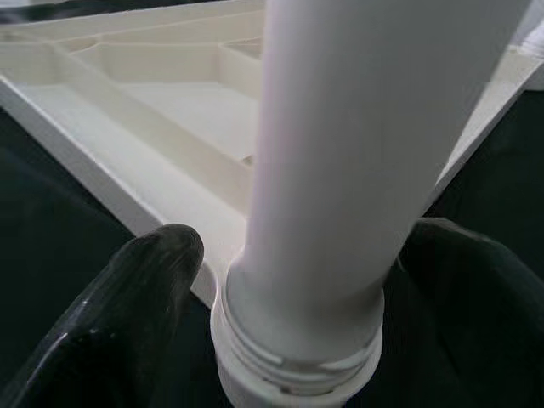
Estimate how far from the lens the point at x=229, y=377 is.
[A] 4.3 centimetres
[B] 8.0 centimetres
[B]
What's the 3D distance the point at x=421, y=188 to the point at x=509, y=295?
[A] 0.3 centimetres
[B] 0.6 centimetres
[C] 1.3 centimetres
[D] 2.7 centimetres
[D]
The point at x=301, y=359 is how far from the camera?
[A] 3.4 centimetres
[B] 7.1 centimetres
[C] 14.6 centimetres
[B]
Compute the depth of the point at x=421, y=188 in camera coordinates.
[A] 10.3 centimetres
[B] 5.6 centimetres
[B]
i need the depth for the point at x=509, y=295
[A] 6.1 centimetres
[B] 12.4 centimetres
[A]
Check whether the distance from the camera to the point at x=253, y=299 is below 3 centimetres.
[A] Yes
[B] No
[B]
